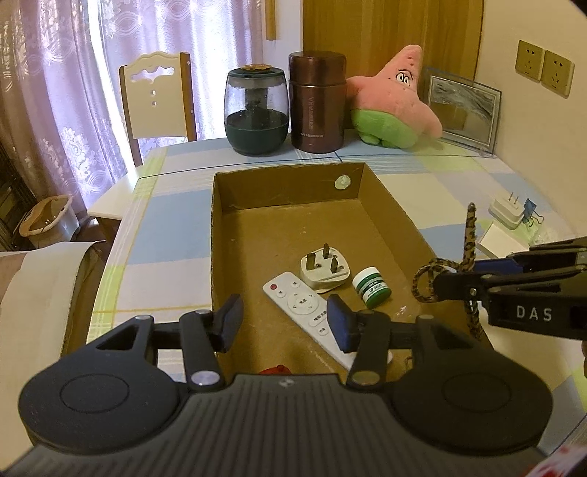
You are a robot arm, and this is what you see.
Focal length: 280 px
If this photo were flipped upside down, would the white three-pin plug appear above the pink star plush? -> Yes.
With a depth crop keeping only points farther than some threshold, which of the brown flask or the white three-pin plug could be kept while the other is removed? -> The brown flask.
